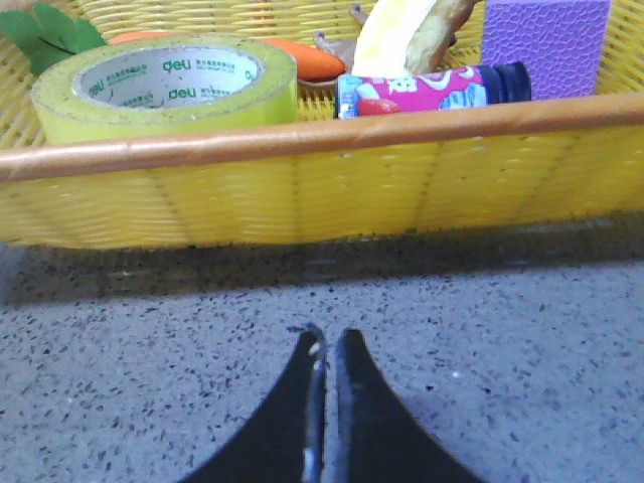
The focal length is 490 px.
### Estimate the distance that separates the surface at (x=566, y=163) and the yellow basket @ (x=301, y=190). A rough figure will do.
The actual distance between the surface at (x=566, y=163) and the yellow basket @ (x=301, y=190) is close to 87 millimetres.

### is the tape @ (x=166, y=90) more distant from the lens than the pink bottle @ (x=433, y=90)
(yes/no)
yes

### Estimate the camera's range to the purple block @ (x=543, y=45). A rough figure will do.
The range from the camera to the purple block @ (x=543, y=45) is 263 millimetres.

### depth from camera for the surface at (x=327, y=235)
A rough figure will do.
From the lens, the surface at (x=327, y=235) is about 196 millimetres away.

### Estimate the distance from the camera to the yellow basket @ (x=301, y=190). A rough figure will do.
The depth of the yellow basket @ (x=301, y=190) is 163 millimetres.

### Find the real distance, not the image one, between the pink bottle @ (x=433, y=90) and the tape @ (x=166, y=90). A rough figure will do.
distance from the pink bottle @ (x=433, y=90) to the tape @ (x=166, y=90) is roughly 141 millimetres

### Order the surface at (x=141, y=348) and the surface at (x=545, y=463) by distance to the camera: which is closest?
Of the surface at (x=141, y=348) and the surface at (x=545, y=463), the camera is closer to the surface at (x=545, y=463).

